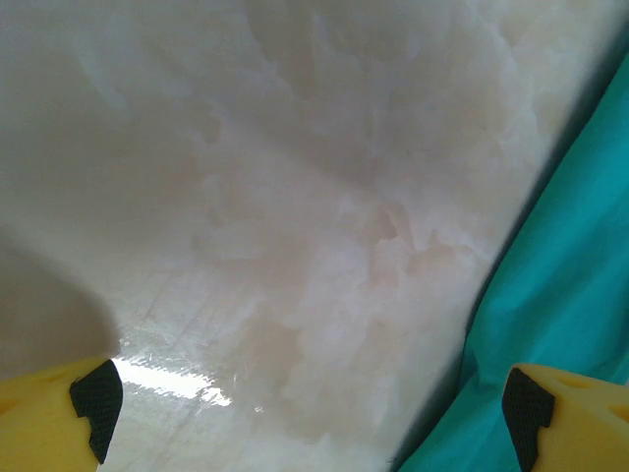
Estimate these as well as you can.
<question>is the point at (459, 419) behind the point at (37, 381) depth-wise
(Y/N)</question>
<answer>Y</answer>
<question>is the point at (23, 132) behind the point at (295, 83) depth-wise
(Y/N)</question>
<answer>N</answer>
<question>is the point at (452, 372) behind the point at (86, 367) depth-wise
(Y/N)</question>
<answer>Y</answer>
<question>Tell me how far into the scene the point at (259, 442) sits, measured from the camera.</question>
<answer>Its depth is about 0.133 m.</answer>
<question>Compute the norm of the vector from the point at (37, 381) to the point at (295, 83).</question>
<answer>It's about 0.091 m.</answer>
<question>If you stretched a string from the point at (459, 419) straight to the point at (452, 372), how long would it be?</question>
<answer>That's roughly 0.020 m.</answer>
